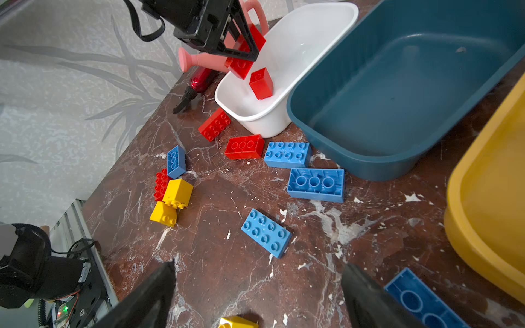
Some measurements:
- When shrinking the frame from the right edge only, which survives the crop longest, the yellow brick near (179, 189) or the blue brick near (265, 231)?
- the yellow brick
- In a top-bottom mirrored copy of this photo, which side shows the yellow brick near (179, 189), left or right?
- left
